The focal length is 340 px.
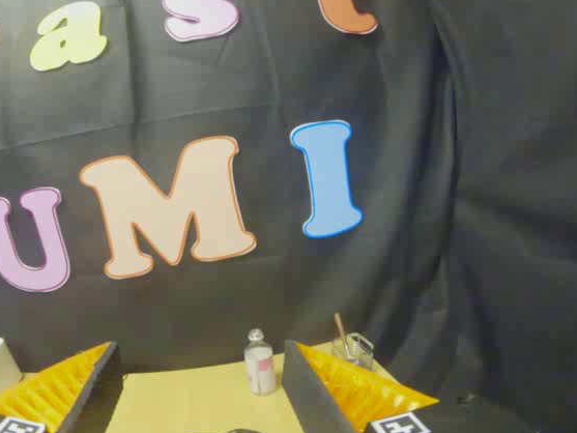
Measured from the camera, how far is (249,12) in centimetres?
74.4

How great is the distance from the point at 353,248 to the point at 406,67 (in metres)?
0.63

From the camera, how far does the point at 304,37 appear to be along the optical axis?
798 millimetres

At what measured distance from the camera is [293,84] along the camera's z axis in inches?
31.59

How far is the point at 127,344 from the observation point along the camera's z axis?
0.75 meters

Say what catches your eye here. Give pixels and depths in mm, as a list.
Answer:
- stick (340, 326): 827 mm
- small bottle (259, 363): 679 mm

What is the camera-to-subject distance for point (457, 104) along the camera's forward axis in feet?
2.97

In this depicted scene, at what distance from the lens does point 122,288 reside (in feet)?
2.39

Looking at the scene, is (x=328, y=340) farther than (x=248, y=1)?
Yes

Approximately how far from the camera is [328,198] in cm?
86.2

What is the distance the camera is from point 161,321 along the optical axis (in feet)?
2.54

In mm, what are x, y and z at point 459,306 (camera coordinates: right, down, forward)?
(581, 324, 955)

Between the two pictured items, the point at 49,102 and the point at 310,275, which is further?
the point at 310,275

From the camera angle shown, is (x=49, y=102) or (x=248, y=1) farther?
(x=248, y=1)

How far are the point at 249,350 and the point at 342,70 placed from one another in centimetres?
84.7

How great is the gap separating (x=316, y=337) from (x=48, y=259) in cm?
76.8

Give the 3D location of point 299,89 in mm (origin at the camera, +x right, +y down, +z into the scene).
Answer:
(44, -370, 809)

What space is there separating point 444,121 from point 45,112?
112.9 centimetres
